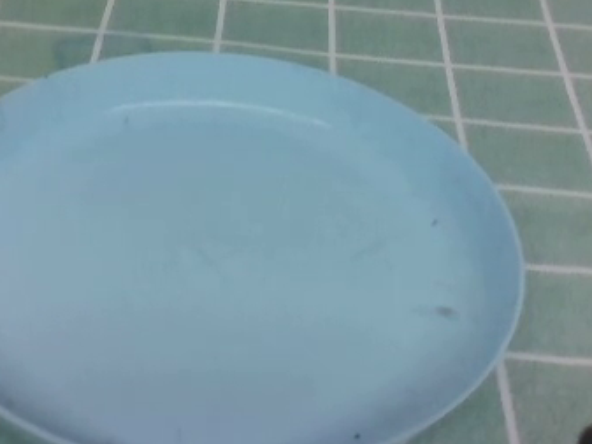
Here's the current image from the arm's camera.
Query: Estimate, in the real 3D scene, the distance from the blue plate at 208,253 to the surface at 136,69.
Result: Roughly 9.2 centimeters in a straight line.
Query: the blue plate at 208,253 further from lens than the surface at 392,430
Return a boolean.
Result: True
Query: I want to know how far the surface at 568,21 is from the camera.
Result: About 50.0 centimeters.
